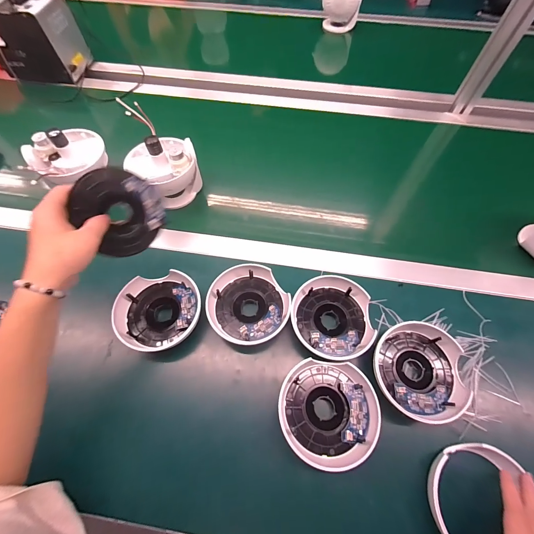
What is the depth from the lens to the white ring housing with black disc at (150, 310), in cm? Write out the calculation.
Edges: (111, 311), (200, 310)
True size across the view ≈ 12.8 cm
Size in pixels = sqrt((200 - 111)^2 + (311 - 310)^2) = 89 px
Focal length ≈ 270 px
Depth = focal length * true size / size in pixels = 270 * 12.8 / 89 = 38.8 cm
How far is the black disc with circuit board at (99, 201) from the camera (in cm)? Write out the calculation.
Edges: (66, 211), (164, 211)
True size across the view ≈ 11.8 cm
Size in pixels = 164 - 66 = 98 px
Depth = focal length * true size / size in pixels = 270 * 11.8 / 98 = 32.5 cm
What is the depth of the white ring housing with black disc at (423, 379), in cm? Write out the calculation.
Edges: (423, 321), (423, 423)
True size across the view ≈ 13.5 cm
Size in pixels = 423 - 321 = 102 px
Depth = focal length * true size / size in pixels = 270 * 13.5 / 102 = 35.7 cm
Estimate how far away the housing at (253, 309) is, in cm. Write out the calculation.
Edges: (205, 303), (291, 303)
True size across the view ≈ 12.7 cm
Size in pixels = 291 - 205 = 86 px
Depth = focal length * true size / size in pixels = 270 * 12.7 / 86 = 39.9 cm
